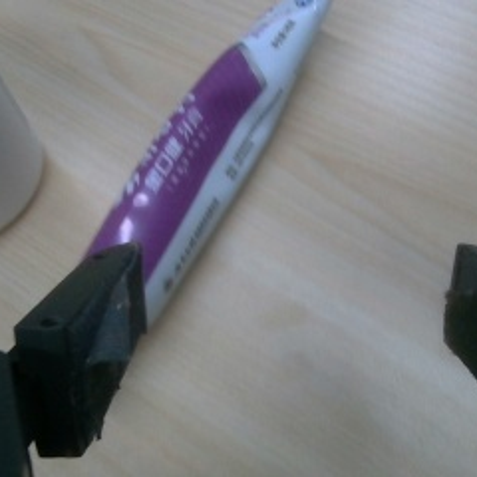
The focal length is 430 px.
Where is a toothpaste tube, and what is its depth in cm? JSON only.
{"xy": [195, 163], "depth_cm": 15.3}
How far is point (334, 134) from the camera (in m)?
0.19
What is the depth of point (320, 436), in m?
0.14
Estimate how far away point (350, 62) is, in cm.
21.0
